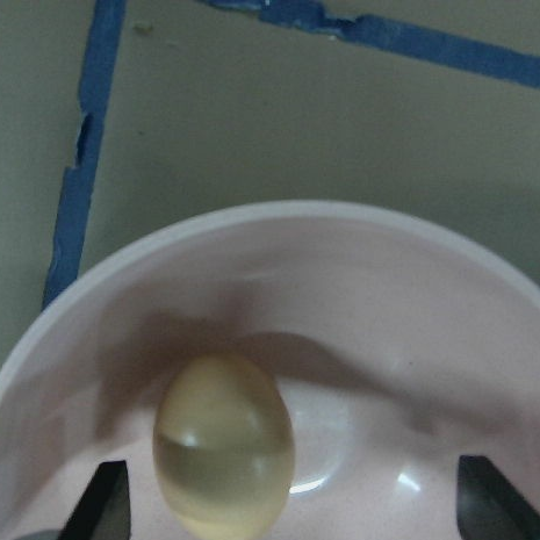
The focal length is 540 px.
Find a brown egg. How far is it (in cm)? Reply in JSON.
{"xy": [223, 465], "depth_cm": 14.9}
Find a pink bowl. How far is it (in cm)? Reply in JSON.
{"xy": [394, 302], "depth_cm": 15.6}
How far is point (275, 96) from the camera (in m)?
0.172
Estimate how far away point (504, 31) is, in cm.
17.0
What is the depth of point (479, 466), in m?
0.137
